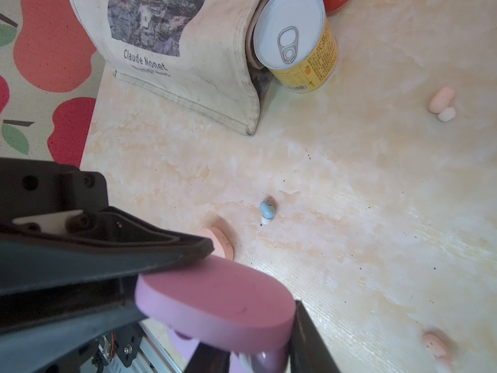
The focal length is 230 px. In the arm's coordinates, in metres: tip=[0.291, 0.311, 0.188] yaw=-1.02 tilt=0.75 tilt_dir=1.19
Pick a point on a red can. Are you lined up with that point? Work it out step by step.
Red can: pixel (336, 1)
Spot straight below the gripper: (337, 252)
Offset right in the image ≈ 0.011 m
Offset up in the image ≈ 0.249 m
Image right, in the arm's axes = (cos(yaw), sin(yaw)) = (cos(-1.02), sin(-1.02)) = (0.523, -0.852)
Image up, in the arm's axes = (-sin(yaw), cos(yaw)) = (0.852, 0.523)
Move = offset right × image right + offset up × image up = 0.011 × (0.523, -0.852) + 0.249 × (0.852, 0.523) = (0.218, 0.121) m
Goal = tip + move = (0.291, 0.311) + (0.218, 0.121) = (0.509, 0.432) m
Length of the move = √(0.218² + 0.121²) = 0.249 m
Lined up (within 0.02 m)? 0.249 ≥ 0.02, so no
